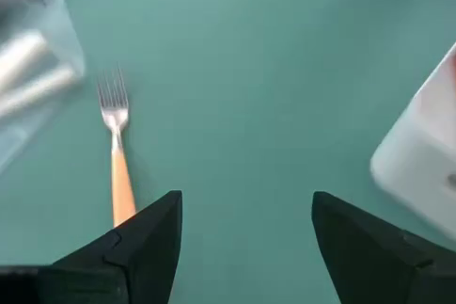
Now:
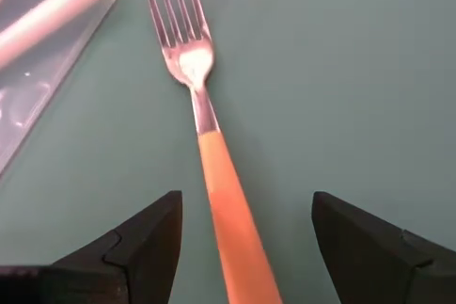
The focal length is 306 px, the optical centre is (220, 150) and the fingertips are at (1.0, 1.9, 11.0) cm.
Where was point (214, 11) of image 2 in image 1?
[133, 91]
